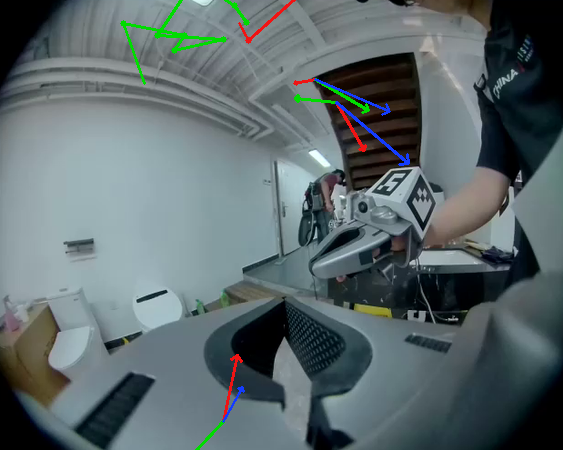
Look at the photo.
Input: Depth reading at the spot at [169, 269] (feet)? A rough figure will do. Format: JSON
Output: {"estimate_ft": 4}
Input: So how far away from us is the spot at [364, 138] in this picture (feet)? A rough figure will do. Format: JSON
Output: {"estimate_ft": 6}
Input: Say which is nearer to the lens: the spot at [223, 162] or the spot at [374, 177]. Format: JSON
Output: {"estimate": "spot at [223, 162]"}
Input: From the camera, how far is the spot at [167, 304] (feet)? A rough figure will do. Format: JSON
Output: {"estimate_ft": 3}
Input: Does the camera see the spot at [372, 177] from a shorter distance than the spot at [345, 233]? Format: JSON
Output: {"estimate": false}
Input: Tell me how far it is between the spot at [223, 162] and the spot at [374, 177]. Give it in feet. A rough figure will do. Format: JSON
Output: {"estimate_ft": 8}
